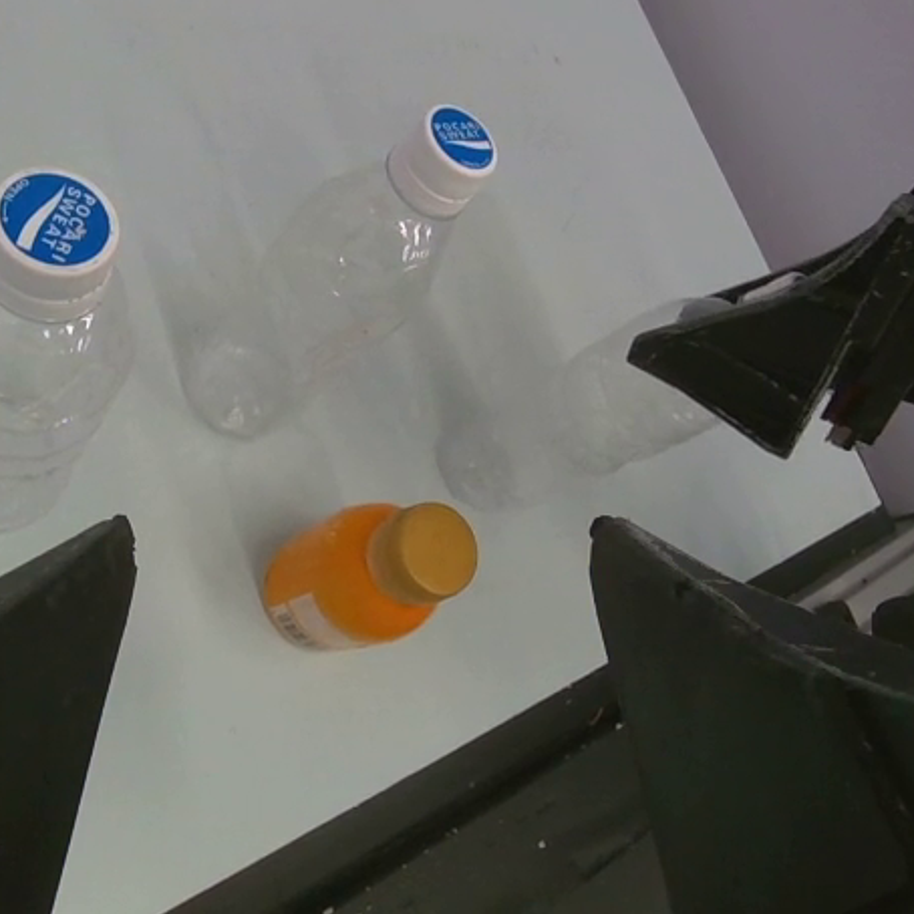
Query: Along the horizontal axis of the image, is the cap seen at (53, 224) left or right of the bottle seen at (363, 576)?
Result: left
Query: Would the gripper's fingertips be past the cap seen at (53, 224) after a 5 cm push forward? Answer yes or no.
Result: no
Query: For moving the cap seen at (53, 224) to the bottle seen at (363, 576), state the direction in the image: up or down.
Result: down
Query: Is the bottle seen at (363, 576) farther from the camera than the cap seen at (53, 224)? Answer farther if so, closer if not.
Result: farther
